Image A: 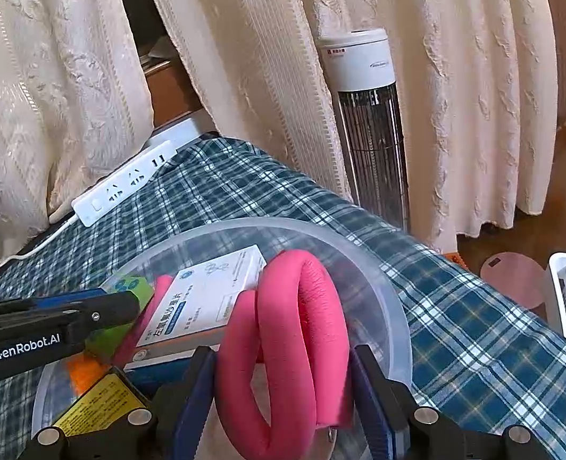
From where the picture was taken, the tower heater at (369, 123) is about 0.555 meters away.
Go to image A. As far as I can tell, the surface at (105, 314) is 0.150 meters from the camera.
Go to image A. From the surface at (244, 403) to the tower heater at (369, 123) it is 0.549 meters.
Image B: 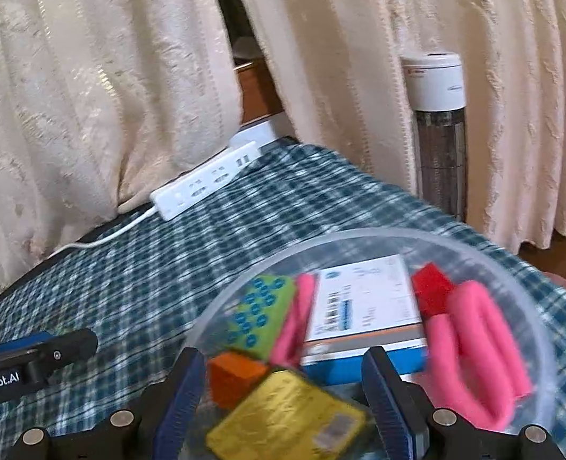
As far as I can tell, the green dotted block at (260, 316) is 0.207 meters from the camera.
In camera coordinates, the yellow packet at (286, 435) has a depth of 0.130 meters.
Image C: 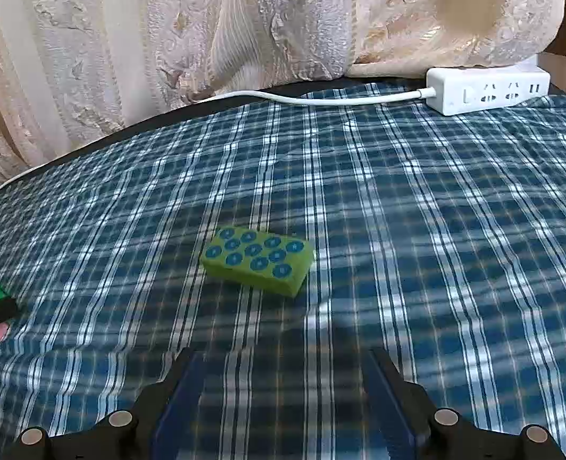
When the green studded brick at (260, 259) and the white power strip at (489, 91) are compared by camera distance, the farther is the white power strip.
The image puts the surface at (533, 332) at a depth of 0.125 meters.
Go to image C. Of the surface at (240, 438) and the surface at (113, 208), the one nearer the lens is the surface at (240, 438).
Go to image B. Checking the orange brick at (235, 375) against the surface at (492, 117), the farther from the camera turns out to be the surface at (492, 117).
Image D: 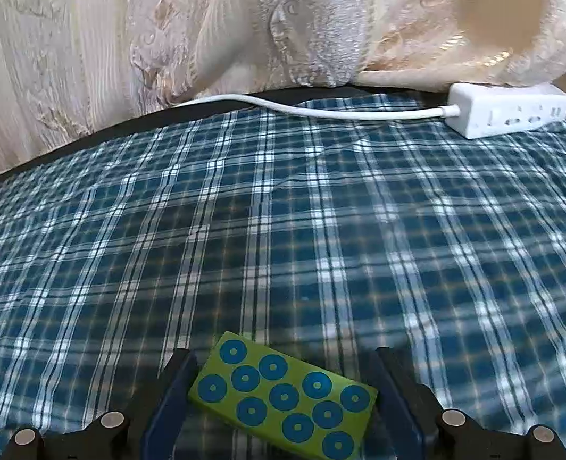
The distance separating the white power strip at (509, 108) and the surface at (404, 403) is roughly 0.289 meters.
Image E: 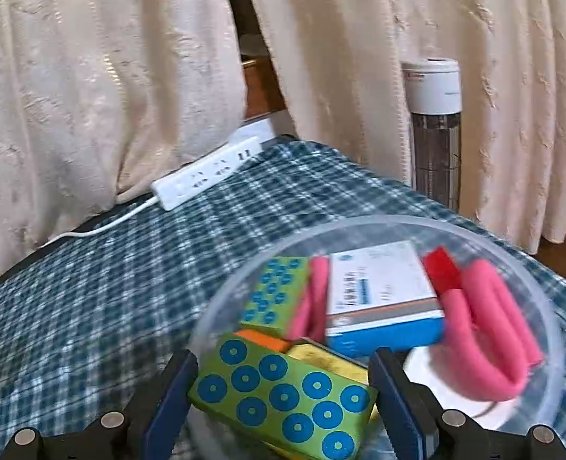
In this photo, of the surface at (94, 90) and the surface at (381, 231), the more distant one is the surface at (94, 90).
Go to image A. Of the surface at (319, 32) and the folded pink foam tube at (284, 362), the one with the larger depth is the surface at (319, 32).
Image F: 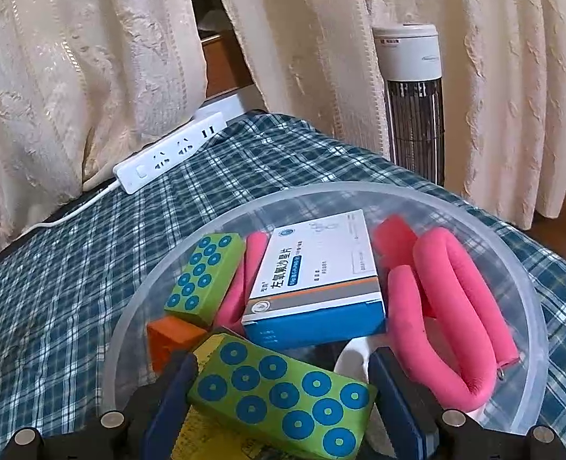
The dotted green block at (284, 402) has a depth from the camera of 0.095 meters.
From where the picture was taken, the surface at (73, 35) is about 0.372 meters away.
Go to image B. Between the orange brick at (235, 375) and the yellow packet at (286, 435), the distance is 0.052 meters.
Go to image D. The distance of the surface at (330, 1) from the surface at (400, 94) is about 0.130 meters.
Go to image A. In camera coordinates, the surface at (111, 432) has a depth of 0.061 meters.
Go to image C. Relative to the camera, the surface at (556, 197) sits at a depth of 0.185 meters.
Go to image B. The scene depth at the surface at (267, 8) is 0.466 meters.
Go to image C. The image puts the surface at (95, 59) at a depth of 0.351 meters.
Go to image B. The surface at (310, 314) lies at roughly 0.198 meters from the camera.
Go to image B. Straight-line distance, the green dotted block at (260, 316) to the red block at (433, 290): 0.110 meters.
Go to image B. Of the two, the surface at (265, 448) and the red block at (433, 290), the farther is the red block at (433, 290).
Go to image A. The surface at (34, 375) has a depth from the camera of 0.212 meters.
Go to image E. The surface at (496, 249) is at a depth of 0.196 meters.
